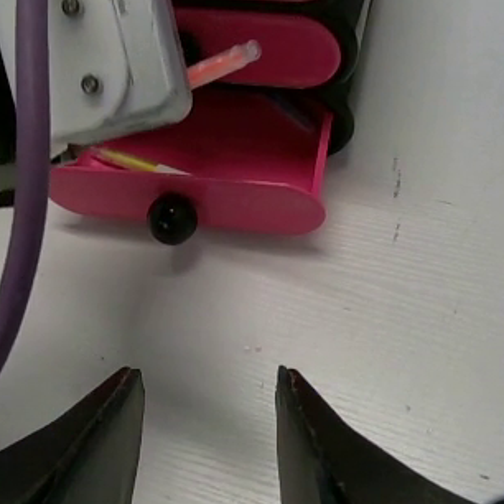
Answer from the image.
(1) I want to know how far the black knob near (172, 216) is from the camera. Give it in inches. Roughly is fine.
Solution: 15 inches
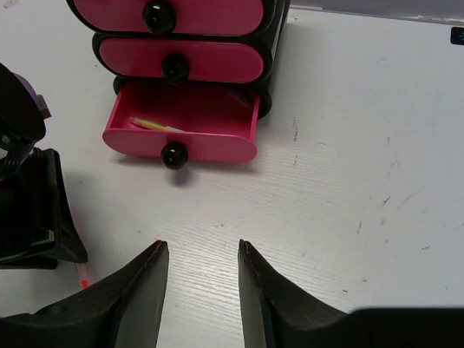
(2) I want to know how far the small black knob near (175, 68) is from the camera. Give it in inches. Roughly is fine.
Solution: 14 inches
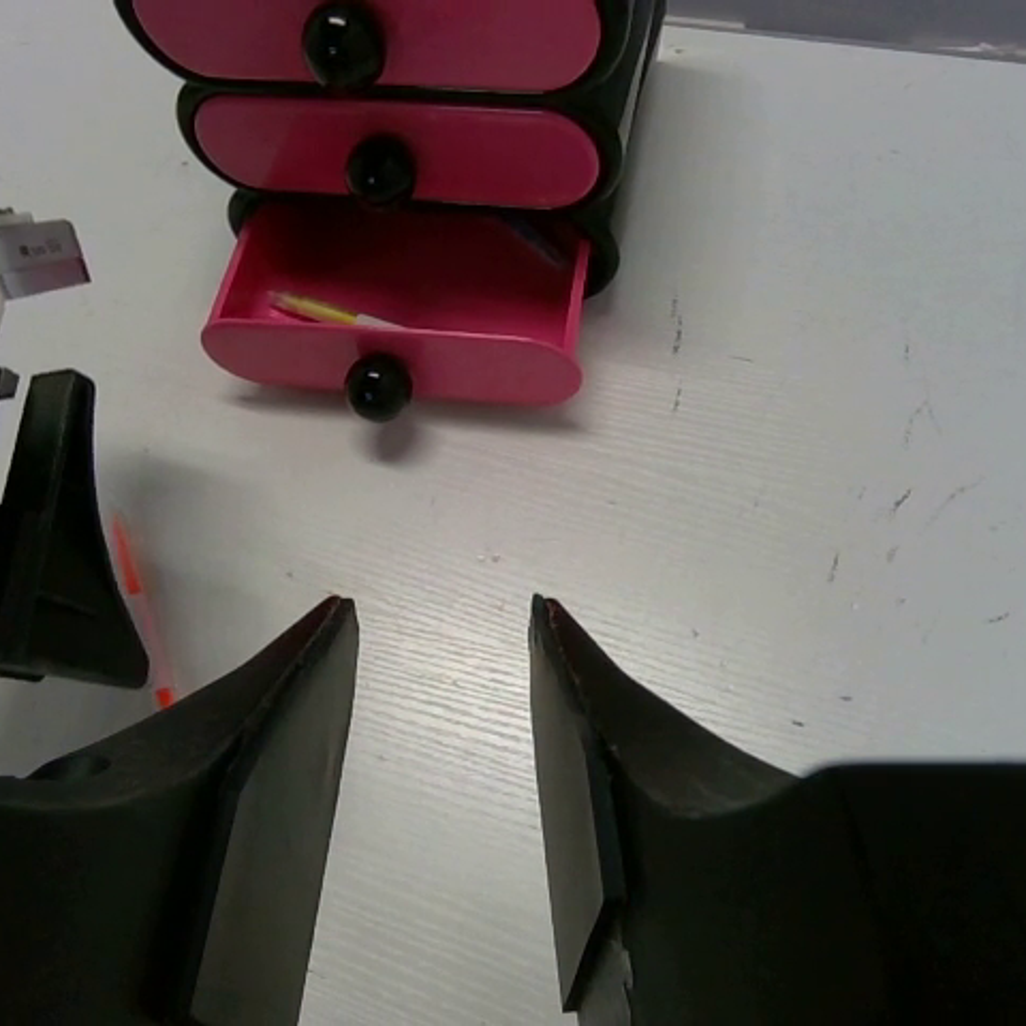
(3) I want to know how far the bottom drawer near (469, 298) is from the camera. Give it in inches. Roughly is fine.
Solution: 17 inches
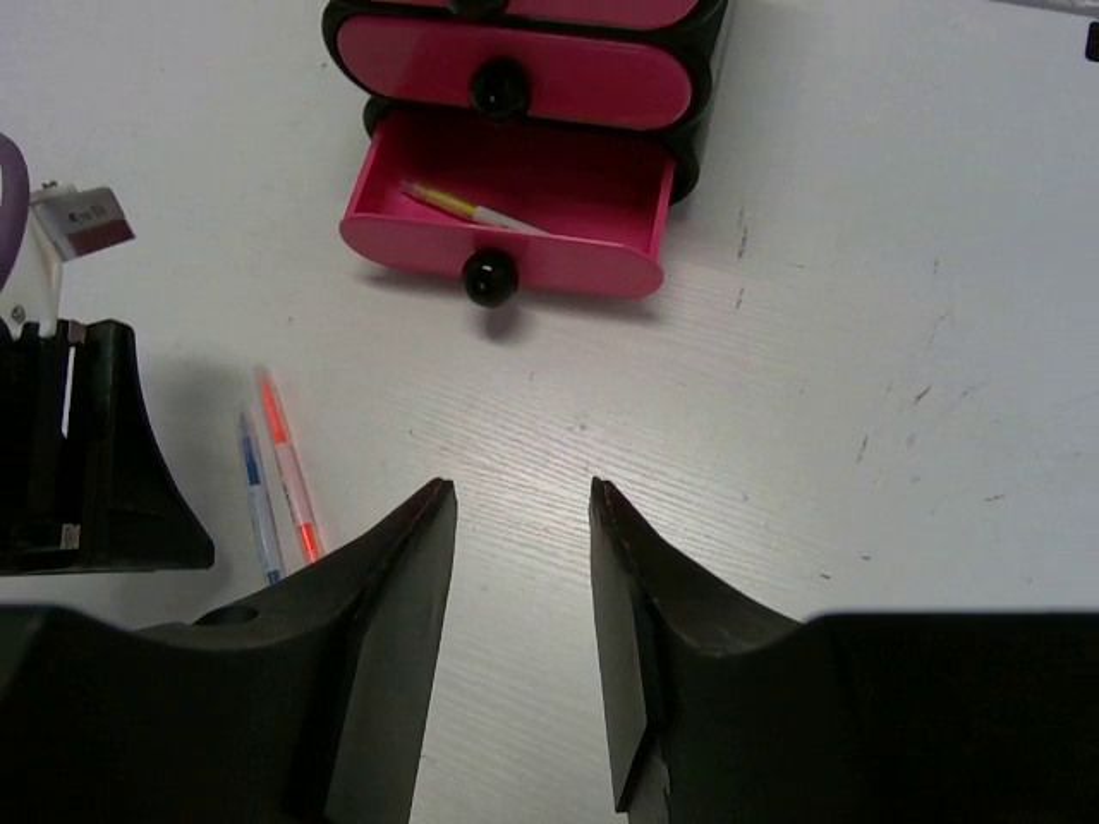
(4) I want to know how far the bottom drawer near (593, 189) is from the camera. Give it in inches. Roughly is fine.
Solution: 16 inches
